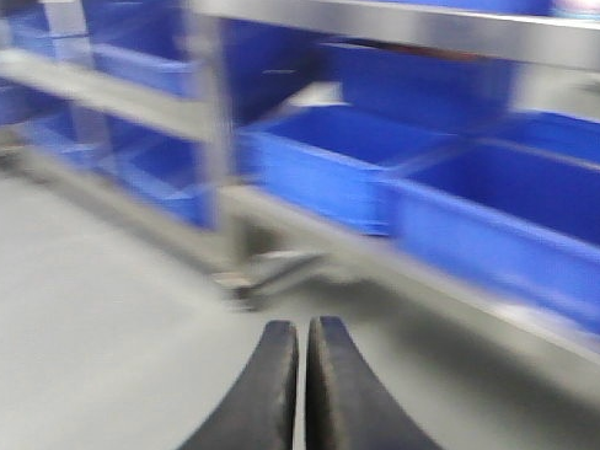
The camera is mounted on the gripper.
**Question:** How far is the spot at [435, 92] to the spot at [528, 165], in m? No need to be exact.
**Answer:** 0.3

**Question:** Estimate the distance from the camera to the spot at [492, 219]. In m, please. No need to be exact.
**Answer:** 1.1

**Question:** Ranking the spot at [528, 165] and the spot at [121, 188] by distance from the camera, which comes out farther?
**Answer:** spot at [121, 188]

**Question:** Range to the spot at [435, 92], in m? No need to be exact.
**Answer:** 1.5

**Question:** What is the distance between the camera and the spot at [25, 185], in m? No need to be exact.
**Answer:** 2.6

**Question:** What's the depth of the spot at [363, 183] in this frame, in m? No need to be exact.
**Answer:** 1.3

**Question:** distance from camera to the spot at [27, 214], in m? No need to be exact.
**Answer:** 2.4

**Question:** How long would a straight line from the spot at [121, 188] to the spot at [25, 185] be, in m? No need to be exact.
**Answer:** 0.7

